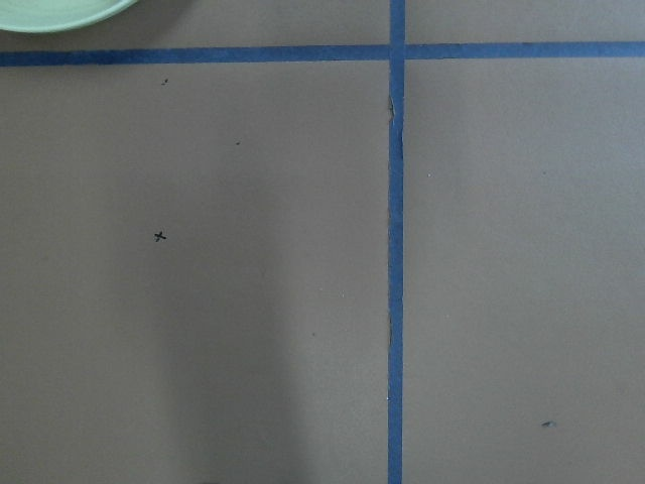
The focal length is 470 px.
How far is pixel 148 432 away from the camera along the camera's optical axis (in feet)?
1.12

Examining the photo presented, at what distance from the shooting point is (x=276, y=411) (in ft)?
1.11

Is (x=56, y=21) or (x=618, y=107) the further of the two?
(x=618, y=107)

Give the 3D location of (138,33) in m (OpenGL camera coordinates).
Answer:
(-0.127, 0.141, -0.318)

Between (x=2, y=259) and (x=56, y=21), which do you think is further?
(x=2, y=259)

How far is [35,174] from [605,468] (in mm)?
460

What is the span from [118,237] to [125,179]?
4.1 centimetres

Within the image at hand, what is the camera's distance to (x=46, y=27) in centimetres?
28.6

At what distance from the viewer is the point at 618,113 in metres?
0.32

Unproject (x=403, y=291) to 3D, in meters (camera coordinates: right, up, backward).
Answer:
(0.057, -0.036, -0.330)

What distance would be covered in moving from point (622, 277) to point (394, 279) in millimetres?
160

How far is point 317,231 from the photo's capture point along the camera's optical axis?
328mm

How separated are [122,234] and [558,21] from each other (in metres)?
0.34

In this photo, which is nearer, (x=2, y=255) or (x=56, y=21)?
(x=56, y=21)

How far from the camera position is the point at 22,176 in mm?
328

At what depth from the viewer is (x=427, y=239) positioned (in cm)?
32.7

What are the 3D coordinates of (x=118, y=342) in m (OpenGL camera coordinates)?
(-0.148, -0.074, -0.336)

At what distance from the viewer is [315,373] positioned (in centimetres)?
33.5

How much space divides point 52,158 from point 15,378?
0.534 ft

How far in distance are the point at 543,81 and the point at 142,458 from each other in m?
0.39

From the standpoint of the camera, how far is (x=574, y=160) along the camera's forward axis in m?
0.32
